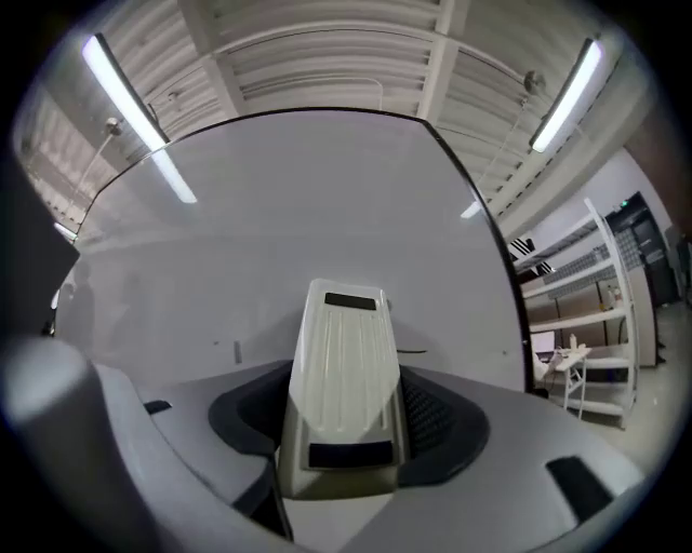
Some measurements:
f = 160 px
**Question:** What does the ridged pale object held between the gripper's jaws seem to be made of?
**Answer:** It seems to be made of hard plastic.

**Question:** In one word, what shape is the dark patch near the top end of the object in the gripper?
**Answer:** Rectangular

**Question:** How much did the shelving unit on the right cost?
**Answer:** Can't tell from the photo.

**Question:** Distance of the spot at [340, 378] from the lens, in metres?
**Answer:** 0.068 meters

